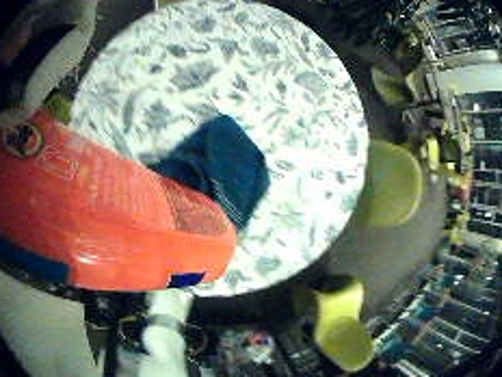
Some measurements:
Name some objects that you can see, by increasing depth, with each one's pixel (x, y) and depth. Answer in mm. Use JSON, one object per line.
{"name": "dark blue cloth", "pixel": [219, 161], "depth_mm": 313}
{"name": "yellow-green chair", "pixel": [392, 191], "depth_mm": 663}

